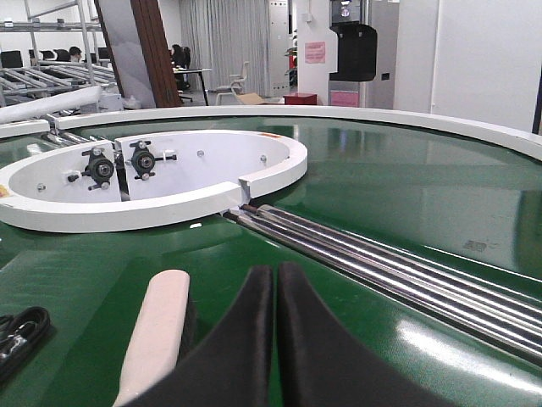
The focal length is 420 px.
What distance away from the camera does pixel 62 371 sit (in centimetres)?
36.1

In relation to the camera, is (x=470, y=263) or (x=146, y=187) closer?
(x=470, y=263)

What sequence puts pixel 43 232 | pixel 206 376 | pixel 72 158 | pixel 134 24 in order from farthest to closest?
1. pixel 134 24
2. pixel 72 158
3. pixel 43 232
4. pixel 206 376

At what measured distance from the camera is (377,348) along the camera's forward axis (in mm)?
370

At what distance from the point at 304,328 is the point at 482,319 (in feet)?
1.273

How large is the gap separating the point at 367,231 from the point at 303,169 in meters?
0.263

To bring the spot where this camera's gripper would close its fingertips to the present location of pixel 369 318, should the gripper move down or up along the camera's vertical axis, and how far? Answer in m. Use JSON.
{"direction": "down", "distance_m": 0.095}

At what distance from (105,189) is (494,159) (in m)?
0.919

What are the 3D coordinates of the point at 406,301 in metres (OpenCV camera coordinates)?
(0.140, 0.115, 0.436)

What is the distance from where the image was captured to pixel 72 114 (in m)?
1.911

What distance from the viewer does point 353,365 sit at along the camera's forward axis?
7.0cm

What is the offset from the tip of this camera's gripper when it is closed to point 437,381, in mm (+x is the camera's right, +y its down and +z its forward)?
(131, 120, 213)

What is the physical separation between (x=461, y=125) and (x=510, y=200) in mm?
537

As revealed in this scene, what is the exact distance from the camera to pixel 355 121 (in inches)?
57.19

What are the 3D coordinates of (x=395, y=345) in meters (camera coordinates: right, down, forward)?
(0.110, 0.137, 0.374)

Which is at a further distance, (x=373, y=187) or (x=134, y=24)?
(x=134, y=24)

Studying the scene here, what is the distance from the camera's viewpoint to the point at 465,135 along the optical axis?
45.67 inches

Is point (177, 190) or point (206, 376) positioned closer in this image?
point (206, 376)

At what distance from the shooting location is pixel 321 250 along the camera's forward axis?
21.75 inches

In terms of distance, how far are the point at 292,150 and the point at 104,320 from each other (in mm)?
574

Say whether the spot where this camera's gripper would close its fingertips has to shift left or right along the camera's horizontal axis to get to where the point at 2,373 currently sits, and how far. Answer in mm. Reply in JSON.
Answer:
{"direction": "left", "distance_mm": 223}

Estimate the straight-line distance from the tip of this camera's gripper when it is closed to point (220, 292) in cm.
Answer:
36.1

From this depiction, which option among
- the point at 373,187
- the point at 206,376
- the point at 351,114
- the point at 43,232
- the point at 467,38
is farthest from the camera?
the point at 467,38

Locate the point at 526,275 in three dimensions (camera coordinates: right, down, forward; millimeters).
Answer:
(289, 96, 479)

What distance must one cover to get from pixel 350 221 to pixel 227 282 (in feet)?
0.793

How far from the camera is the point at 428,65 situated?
10.982 ft

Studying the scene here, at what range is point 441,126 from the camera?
4.046ft
